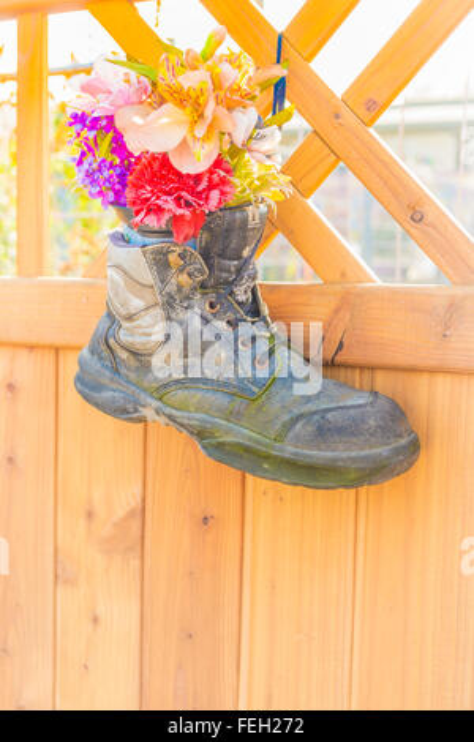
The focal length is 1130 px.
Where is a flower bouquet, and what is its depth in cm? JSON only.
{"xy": [179, 136], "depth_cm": 92.0}
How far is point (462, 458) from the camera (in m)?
1.031
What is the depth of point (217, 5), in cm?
110.4
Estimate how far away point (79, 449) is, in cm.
120.1
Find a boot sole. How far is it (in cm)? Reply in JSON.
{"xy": [242, 438], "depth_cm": 95.7}
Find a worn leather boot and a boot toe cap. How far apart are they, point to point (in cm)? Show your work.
Worn leather boot: at (240, 363), depth ≈ 97.7 cm
Boot toe cap: at (353, 427), depth ≈ 93.9 cm
Difference in the image plane ≈ 10.7 cm
Depth difference = 97.7 − 93.9 = 3.8 cm
Straight-line distance = √(difference in the image plane² + depth difference²) = √(10.7² + 3.8²) = 11.4 cm
